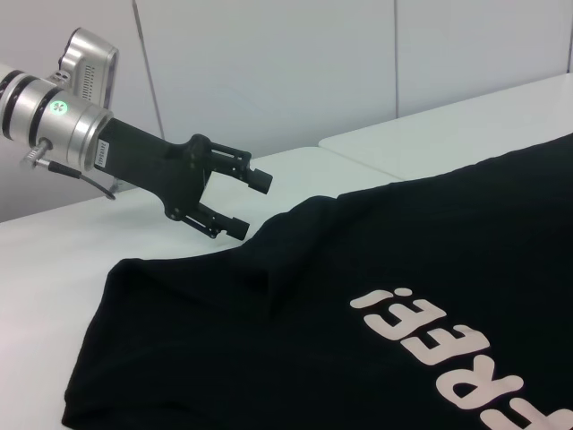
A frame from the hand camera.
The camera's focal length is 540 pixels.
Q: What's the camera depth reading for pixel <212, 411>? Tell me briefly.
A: Roughly 12.9 inches from the viewpoint.
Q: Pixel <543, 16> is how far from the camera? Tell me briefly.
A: Pixel <543, 16> sits about 38.8 inches away.
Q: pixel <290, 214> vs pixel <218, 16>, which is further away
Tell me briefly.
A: Pixel <218, 16> is deeper.
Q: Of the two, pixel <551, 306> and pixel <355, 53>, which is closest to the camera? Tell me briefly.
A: Pixel <551, 306> is closer.
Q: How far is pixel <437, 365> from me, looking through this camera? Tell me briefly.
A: Pixel <437, 365> sits about 13.4 inches away.
